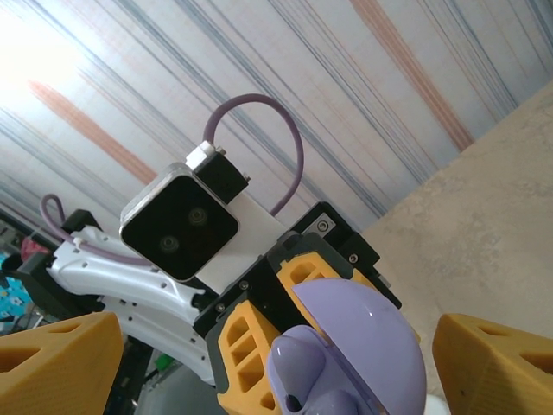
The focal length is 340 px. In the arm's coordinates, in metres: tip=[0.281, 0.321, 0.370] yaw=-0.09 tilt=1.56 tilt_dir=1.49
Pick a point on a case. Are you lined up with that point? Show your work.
Case: at (371, 347)
Where the gripper would land if it went straight down: (280, 331)
Offset right in the picture ≈ 0.024 m
Offset up in the picture ≈ -0.017 m
Picture right, in the arm's axes = (cos(yaw), sin(yaw)) = (cos(-0.09), sin(-0.09)) = (0.996, -0.090)
Picture up, in the arm's axes = (-sin(yaw), cos(yaw)) = (0.090, 0.996)
Move = offset right × picture right + offset up × picture up = 0.024 × (0.996, -0.090) + (-0.017) × (0.090, 0.996) = (0.022, -0.019) m
Goal = tip + move = (0.281, 0.321) + (0.022, -0.019) = (0.303, 0.302) m
Distance to move = √(0.022² + (-0.019)²) = 0.029 m
Lined up (within 0.02 m)? 0.029 ≥ 0.02, so no
